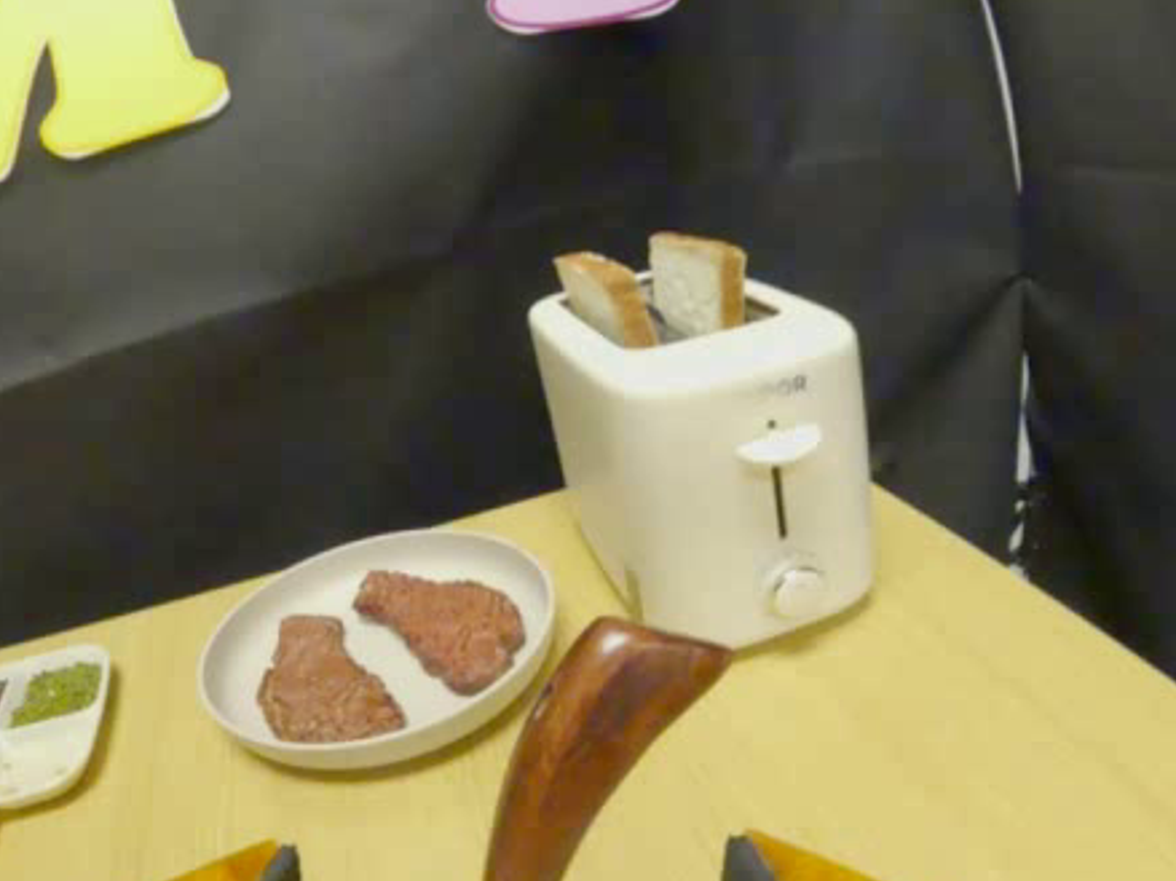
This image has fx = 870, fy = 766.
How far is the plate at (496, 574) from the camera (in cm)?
47.7
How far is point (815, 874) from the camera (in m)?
0.121
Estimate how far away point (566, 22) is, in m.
0.594
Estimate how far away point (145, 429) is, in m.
0.632
